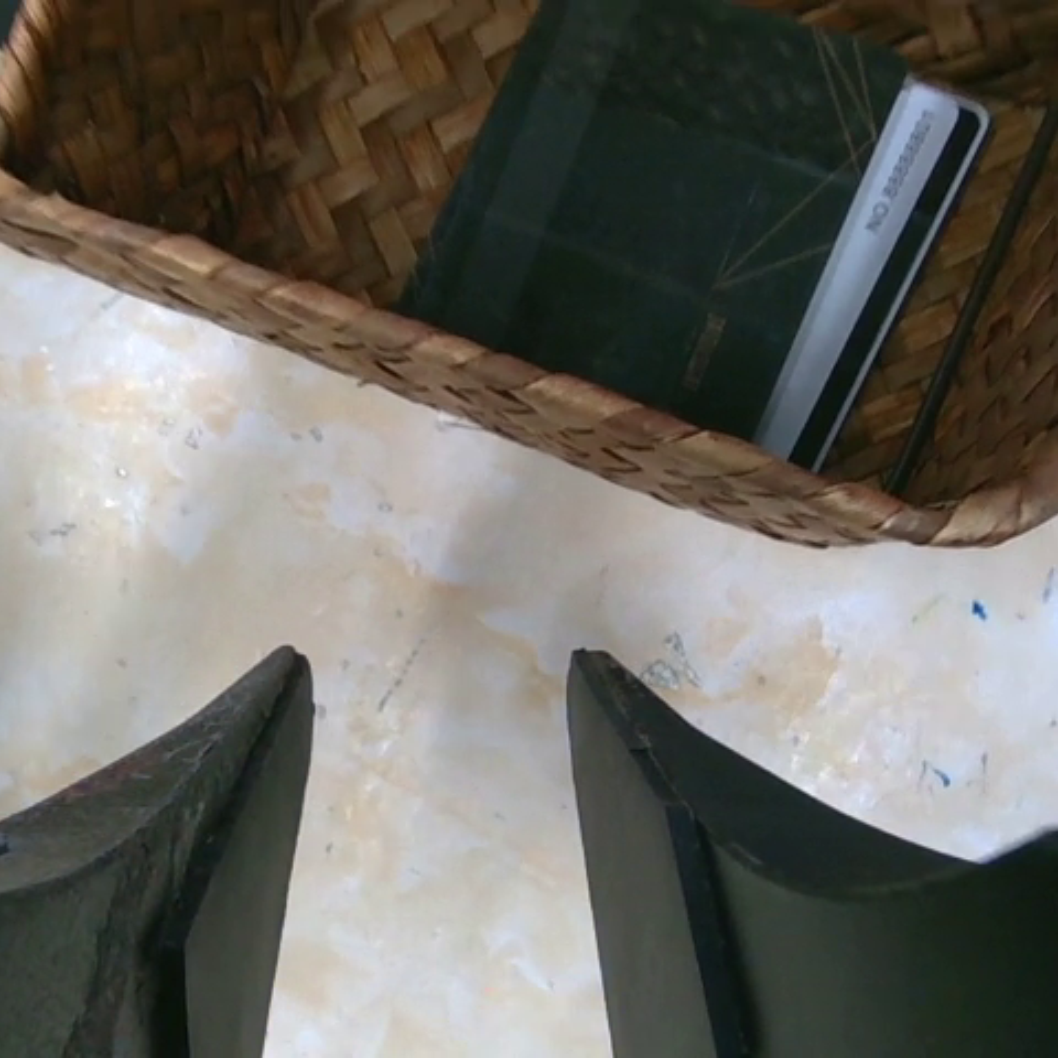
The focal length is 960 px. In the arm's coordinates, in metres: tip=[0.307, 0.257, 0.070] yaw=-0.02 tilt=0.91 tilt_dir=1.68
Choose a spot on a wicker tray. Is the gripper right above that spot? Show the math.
Wicker tray: pixel (250, 122)
Where the gripper would land: (488, 639)
Offset right in the image ≈ -0.048 m
Offset up in the image ≈ 0.108 m
Image right, in the arm's axes = (cos(yaw), sin(yaw)) = (cos(-0.02), sin(-0.02)) = (1.000, -0.020)
Image up, in the arm's axes = (-sin(yaw), cos(yaw)) = (0.020, 1.000)
Move = offset right × image right + offset up × image up = -0.048 × (1.000, -0.020) + 0.108 × (0.020, 1.000) = (-0.046, 0.109) m
Target = tip + move = (0.307, 0.257) + (-0.046, 0.109) = (0.261, 0.366) m
Distance to move = √((-0.046)² + 0.109²) = 0.118 m
Lined up (within 0.02 m)? 0.118 ≥ 0.02, so no
